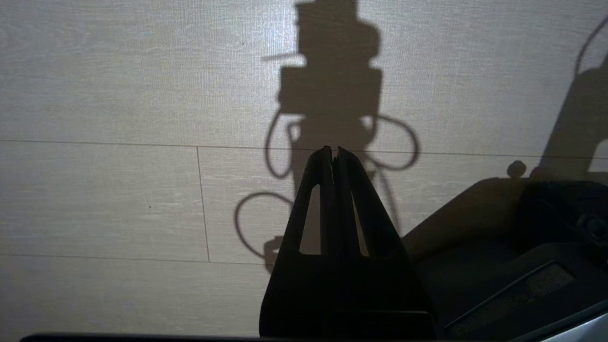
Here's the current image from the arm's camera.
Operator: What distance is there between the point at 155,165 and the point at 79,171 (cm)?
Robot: approx. 11.6 centimetres
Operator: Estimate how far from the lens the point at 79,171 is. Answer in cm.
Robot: approx. 46.9 centimetres
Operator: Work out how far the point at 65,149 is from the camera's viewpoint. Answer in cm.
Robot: approx. 45.7 centimetres
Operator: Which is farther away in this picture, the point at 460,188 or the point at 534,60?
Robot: the point at 460,188
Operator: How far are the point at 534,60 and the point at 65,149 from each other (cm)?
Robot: approx. 63.9 centimetres
